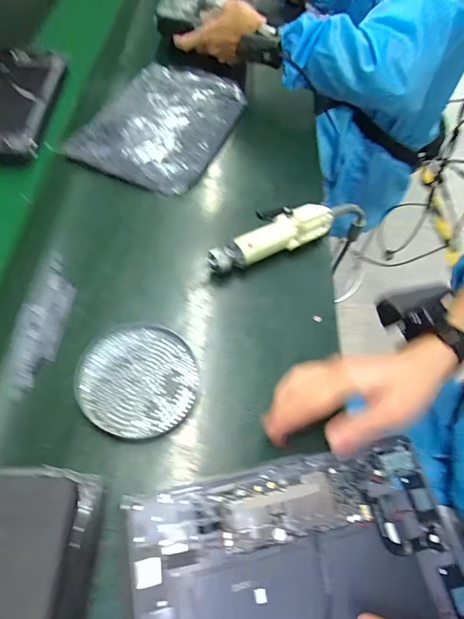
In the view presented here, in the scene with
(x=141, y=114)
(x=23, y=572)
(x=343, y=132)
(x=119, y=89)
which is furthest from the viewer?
(x=343, y=132)

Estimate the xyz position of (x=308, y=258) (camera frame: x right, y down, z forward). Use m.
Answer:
(0.098, -0.065, 0.487)

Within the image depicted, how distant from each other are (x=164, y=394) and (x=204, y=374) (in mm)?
45

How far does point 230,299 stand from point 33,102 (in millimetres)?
420

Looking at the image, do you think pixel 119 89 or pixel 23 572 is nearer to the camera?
pixel 23 572

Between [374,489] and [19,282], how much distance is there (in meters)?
0.421

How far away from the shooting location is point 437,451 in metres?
0.462

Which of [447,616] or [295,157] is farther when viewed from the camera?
[295,157]

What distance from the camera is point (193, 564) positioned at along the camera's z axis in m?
0.292

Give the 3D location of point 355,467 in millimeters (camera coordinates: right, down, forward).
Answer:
(110, 141, 338)

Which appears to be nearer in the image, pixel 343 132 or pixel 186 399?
pixel 186 399

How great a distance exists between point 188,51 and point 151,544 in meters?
0.691

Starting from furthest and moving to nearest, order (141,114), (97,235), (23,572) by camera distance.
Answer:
(141,114)
(97,235)
(23,572)

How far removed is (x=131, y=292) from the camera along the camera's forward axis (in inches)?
17.13

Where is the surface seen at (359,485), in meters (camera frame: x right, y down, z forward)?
(0.112, 0.154, 0.332)

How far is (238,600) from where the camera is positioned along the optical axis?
28.5 centimetres

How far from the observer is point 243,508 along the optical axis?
314 mm

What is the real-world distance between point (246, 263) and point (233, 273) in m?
0.020

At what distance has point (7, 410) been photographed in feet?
1.159

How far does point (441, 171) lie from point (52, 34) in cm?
124.9

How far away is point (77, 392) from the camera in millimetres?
362

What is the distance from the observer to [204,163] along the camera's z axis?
53.3 cm

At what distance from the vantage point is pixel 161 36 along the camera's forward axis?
0.614 m
